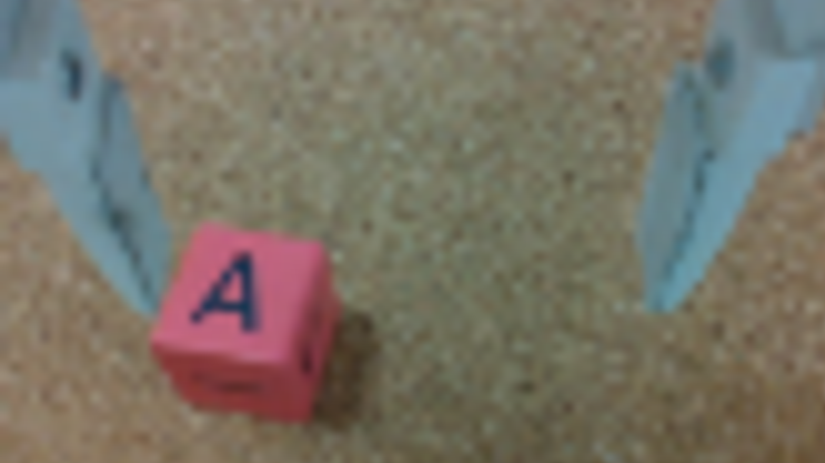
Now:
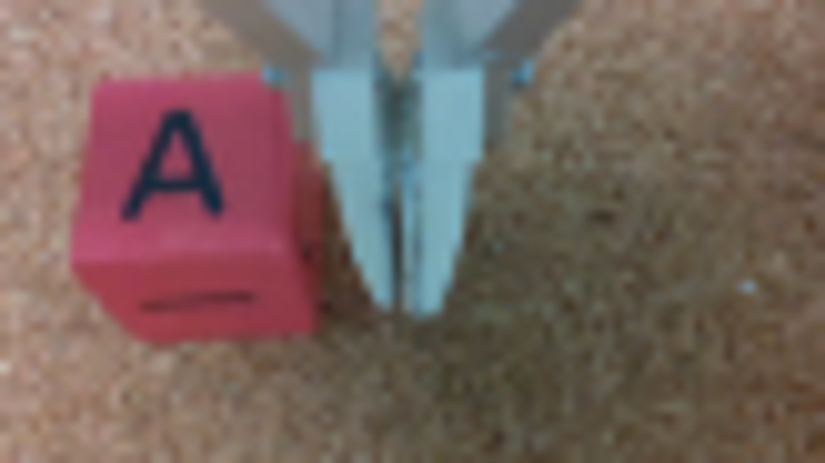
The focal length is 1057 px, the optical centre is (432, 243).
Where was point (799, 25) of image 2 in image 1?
[713, 277]
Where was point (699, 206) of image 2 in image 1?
[599, 395]
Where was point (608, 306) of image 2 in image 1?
[513, 453]
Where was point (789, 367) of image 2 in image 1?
out of view
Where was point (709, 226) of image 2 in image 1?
[602, 412]
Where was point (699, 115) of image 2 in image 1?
[619, 328]
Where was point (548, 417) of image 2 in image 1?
out of view
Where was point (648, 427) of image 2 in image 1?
out of view
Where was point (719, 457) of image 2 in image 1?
out of view
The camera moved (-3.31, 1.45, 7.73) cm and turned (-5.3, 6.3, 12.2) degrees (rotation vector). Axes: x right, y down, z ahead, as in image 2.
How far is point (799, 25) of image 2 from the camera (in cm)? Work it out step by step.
Same point in image 1: (713, 277)
Lens distortion: small
Without the rotation = (713, 277) rotated by (5.3, -6.3, -12.2) degrees = (584, 133)
Parallax in x = 584 - 799 = -215 px
Pixels from centre = 584 - 432 = 152 px
Depth = (focal length * move right - pixels from centre * move ahead) / parallax = (1057 * (-3.31) - 152 * 7.73) / (-215) = (-3498.67 - 1174.96) / (-215) = -4673.63 / (-215) = 21.7 cm
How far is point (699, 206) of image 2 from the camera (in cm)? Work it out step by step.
Same point in image 1: (599, 395)
Lens distortion: small
Without the rotation = (599, 395) rotated by (5.3, -6.3, -12.2) degrees = (499, 270)
Parallax in x = 499 - 699 = -200 px
Pixels from centre = 499 - 432 = 67 px
Depth = (focal length * move right - pixels from centre * move ahead) / parallax = (1057 * (-3.31) - 67 * 7.73) / (-200) = (-3498.67 - 517.91) / (-200) = -4016.58 / (-200) = 20.1 cm
